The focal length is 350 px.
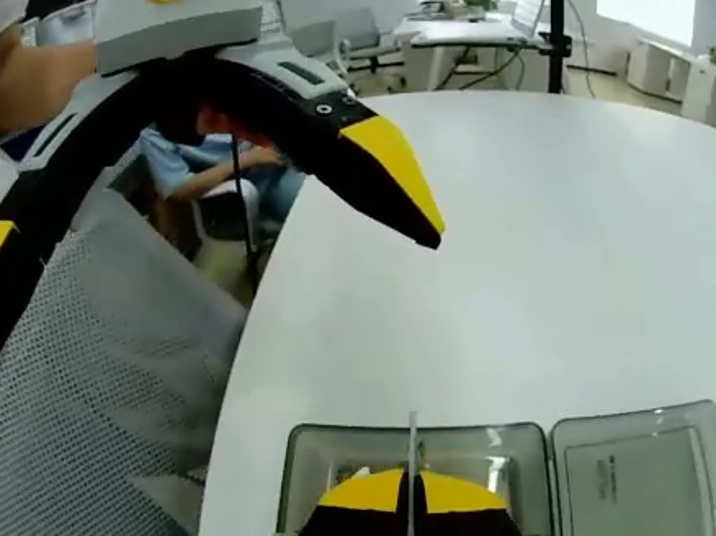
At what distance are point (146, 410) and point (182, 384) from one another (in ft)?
0.117

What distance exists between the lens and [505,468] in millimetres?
140

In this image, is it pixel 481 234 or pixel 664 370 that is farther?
pixel 481 234

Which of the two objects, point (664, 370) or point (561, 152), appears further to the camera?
point (561, 152)

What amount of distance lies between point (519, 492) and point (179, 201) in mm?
980

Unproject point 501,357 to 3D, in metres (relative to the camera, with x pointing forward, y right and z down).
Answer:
(0.197, 0.089, 0.055)

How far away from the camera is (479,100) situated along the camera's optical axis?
53.6 cm

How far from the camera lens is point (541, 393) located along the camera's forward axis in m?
0.173

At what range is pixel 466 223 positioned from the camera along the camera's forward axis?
29.7 centimetres

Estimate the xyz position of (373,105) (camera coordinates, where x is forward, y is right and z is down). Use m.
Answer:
(0.587, 0.019, -0.300)

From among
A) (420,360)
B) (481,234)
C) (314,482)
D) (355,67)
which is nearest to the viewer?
(314,482)

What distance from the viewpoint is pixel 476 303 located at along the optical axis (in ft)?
0.761

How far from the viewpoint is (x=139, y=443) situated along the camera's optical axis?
17.8 cm

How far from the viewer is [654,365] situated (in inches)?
6.30

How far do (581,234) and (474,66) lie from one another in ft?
11.185

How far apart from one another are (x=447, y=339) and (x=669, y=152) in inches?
19.59

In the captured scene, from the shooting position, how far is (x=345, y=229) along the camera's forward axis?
0.324 m

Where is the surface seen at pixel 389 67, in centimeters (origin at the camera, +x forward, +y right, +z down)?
(375.0, 29.1, -248.6)

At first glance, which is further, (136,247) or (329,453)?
(136,247)

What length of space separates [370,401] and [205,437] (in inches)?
5.23

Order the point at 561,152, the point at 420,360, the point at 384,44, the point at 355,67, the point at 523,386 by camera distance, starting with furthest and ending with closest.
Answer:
the point at 355,67
the point at 384,44
the point at 561,152
the point at 420,360
the point at 523,386

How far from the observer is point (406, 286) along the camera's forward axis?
257 mm

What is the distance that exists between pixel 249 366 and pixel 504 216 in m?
0.250
